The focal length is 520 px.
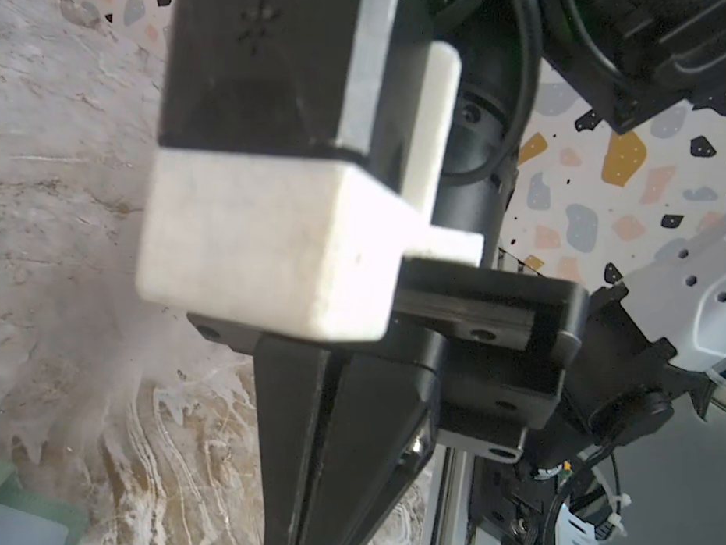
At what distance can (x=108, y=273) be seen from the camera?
37.8cm

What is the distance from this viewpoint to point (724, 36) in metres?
0.176

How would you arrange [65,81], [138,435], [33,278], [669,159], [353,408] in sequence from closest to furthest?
1. [353,408]
2. [138,435]
3. [33,278]
4. [65,81]
5. [669,159]

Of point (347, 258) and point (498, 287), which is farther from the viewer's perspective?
point (498, 287)

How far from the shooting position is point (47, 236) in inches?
14.59

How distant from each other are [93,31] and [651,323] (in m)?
0.628

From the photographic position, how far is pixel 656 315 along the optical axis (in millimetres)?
395

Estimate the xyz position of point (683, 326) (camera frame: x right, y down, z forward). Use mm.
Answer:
(192, 37, 384)

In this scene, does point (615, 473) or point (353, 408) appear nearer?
point (353, 408)

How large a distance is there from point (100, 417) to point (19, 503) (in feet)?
0.234

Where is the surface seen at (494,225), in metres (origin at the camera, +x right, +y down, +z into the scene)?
(0.036, -0.011, 0.175)

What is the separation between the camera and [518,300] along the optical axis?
13.8 cm

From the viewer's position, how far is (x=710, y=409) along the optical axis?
0.752 m

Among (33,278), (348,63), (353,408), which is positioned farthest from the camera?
(33,278)

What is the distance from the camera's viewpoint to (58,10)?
2.008 feet

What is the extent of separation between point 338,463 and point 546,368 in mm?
58

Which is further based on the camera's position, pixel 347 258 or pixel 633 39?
pixel 633 39

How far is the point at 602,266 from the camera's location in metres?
0.760

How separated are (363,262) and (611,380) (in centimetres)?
37.0

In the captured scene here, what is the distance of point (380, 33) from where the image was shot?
67 millimetres

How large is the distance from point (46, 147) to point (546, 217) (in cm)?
58.5

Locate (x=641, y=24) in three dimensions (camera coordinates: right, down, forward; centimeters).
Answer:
(7.2, -6.1, 17.9)

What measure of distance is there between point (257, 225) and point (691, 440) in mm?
734
